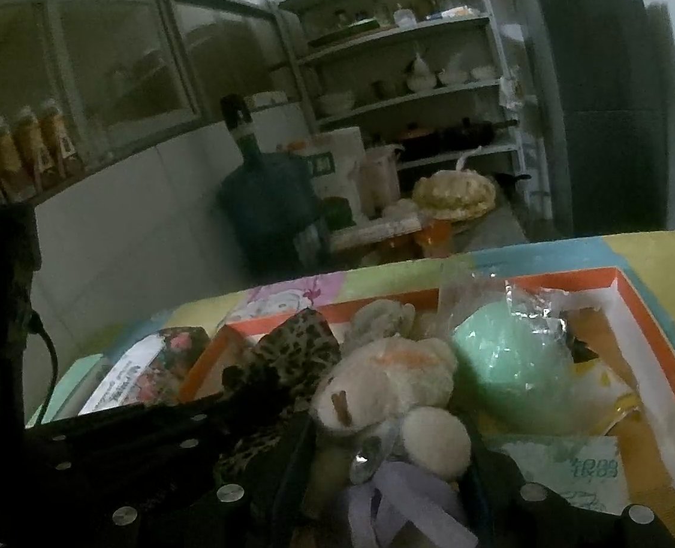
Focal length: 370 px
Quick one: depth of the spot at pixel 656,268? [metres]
0.216 m

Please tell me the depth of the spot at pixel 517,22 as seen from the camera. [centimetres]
150.2 cm

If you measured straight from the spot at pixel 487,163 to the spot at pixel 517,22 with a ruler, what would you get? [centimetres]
88.3 cm

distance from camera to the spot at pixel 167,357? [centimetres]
24.4 cm

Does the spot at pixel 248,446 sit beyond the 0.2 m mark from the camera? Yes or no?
no

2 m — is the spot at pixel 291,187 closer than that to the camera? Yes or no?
yes

